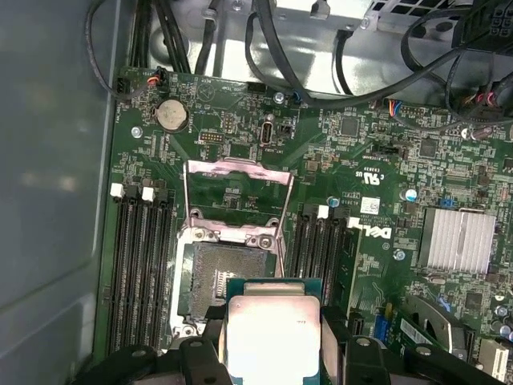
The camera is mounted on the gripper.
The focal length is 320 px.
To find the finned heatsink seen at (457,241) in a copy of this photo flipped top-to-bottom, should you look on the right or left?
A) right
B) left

A) right

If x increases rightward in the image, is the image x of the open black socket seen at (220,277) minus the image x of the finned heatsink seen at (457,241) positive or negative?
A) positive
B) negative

B) negative

